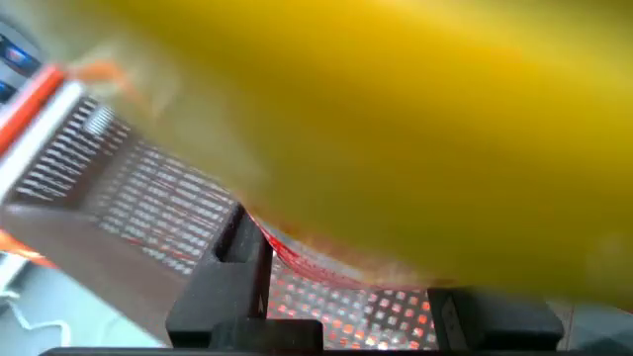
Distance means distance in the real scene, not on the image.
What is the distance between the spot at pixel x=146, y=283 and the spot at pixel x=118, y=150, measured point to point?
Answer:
16.1cm.
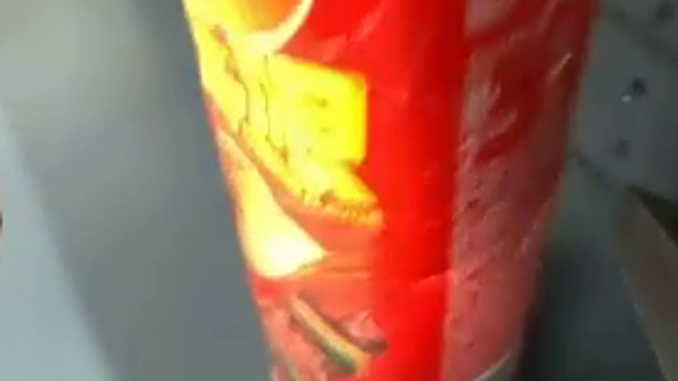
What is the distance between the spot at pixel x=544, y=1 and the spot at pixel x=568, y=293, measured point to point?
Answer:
16.4cm.
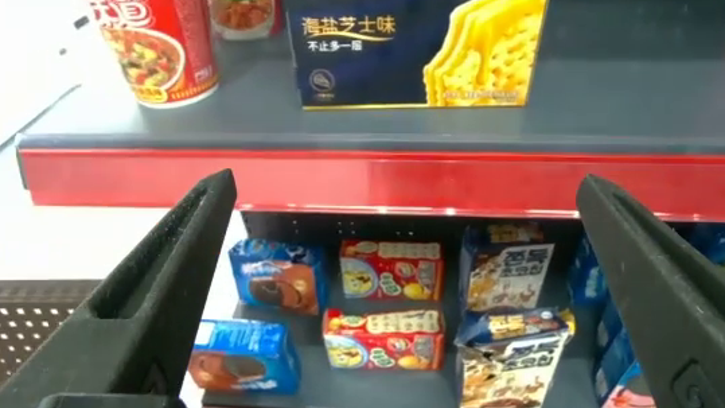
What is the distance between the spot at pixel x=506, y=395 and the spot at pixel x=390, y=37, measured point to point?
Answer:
43.2cm.
